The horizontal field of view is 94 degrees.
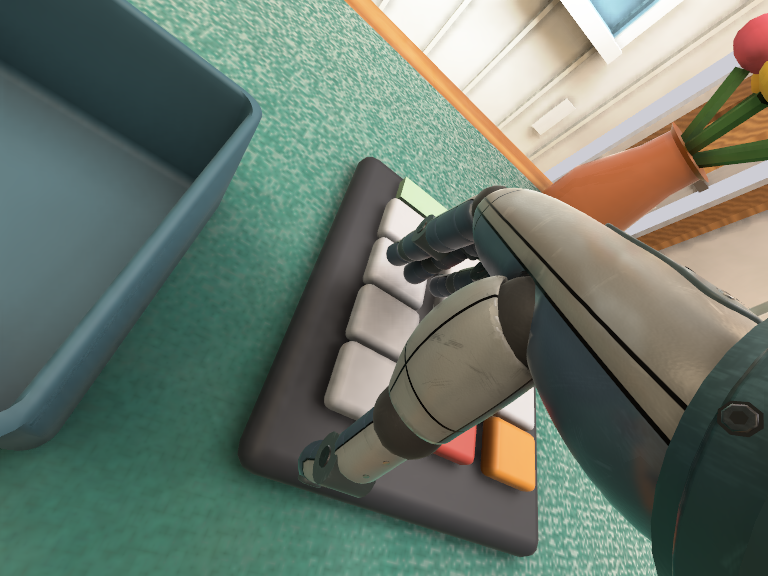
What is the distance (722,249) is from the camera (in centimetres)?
207.3

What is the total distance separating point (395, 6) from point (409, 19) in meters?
0.083

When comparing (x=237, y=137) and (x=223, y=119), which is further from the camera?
(x=223, y=119)

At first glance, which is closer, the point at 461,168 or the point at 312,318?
the point at 312,318

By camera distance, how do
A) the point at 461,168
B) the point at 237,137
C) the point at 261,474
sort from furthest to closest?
the point at 461,168, the point at 261,474, the point at 237,137

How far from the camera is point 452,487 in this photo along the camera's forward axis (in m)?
0.218

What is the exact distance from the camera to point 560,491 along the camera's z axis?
1.007ft

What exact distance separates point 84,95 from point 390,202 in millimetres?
177

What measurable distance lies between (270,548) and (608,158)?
52.2 cm

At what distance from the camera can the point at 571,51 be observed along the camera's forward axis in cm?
167.9

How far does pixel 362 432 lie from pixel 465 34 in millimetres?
2074

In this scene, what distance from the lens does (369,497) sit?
18.7 cm

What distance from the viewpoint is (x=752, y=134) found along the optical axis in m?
1.469

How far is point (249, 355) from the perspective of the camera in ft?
0.638

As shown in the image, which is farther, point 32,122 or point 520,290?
point 32,122

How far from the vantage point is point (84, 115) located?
0.607ft

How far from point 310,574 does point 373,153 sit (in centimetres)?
29.8

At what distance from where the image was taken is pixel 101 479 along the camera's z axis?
143 mm

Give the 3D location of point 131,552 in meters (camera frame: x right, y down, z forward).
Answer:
(-0.099, 0.103, 0.141)

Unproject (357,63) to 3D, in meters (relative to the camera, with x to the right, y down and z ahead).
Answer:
(-0.026, -0.222, 0.357)

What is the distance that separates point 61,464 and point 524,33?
2080mm

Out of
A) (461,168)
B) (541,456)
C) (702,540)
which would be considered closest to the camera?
(702,540)

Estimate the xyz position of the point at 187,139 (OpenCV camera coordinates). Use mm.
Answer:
(-100, -76, 184)
